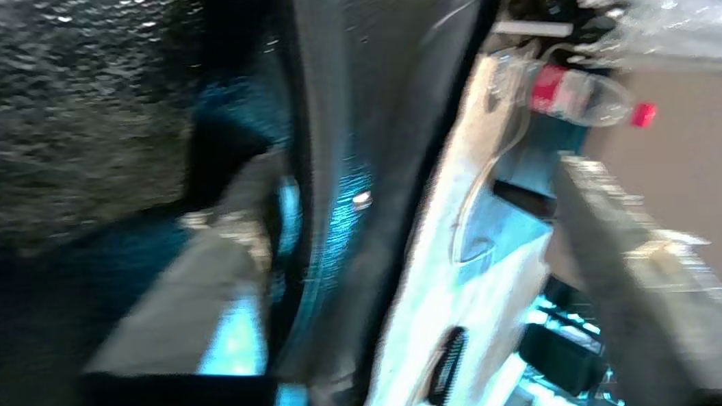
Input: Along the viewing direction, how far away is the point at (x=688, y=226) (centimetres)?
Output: 59.5
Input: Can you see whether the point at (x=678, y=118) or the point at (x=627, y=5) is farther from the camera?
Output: point at (x=678, y=118)
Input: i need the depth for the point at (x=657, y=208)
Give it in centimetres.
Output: 61.9
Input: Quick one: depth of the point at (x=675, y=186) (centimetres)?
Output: 60.1
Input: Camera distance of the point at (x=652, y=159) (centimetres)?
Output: 61.6
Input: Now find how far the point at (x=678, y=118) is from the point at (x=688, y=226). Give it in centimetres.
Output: 15.4
